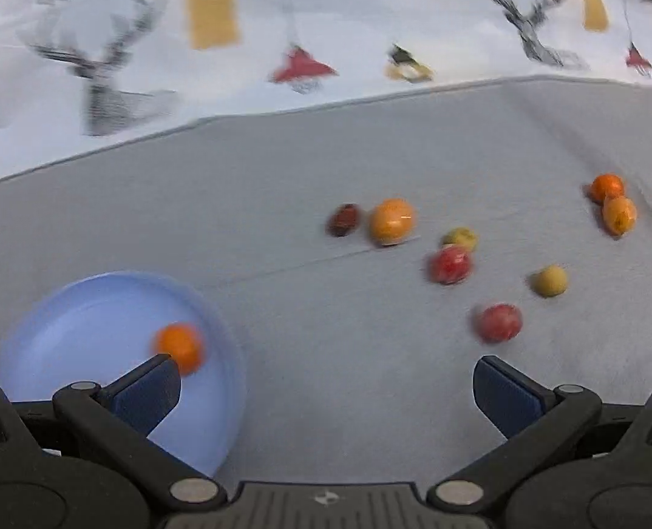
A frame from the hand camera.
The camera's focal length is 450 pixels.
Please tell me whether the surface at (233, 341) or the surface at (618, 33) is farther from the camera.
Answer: the surface at (618, 33)
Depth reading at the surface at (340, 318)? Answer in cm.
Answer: 35.1 cm
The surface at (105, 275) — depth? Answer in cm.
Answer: 33.5 cm
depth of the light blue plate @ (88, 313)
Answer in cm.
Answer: 33.1 cm
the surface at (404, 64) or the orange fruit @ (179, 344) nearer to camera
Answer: the orange fruit @ (179, 344)
